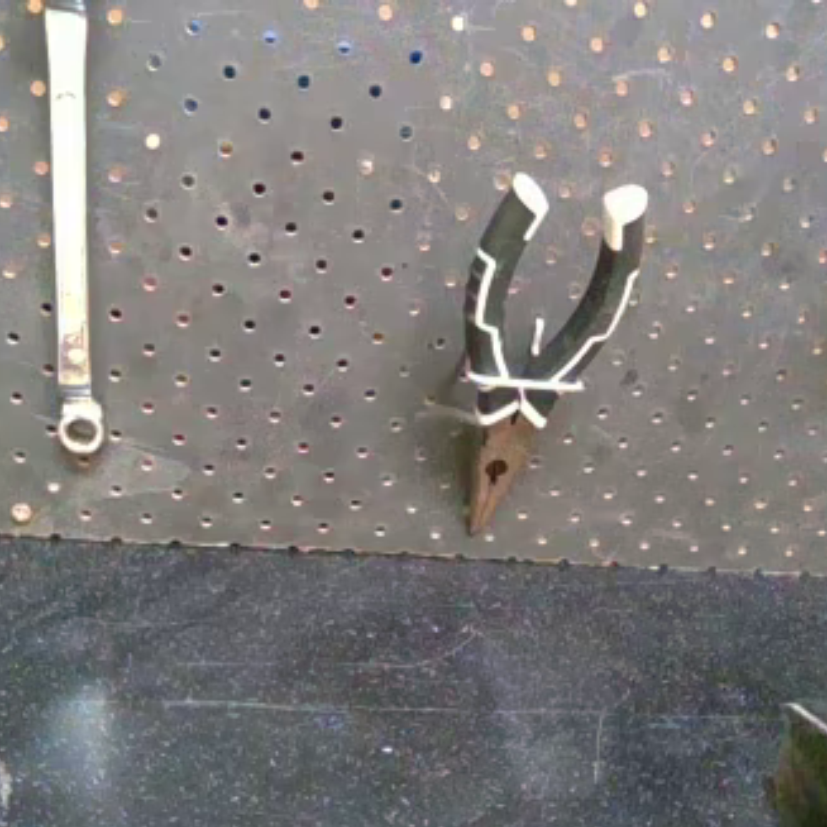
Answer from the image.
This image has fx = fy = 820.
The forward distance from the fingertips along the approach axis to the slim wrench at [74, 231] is 0.22 meters.
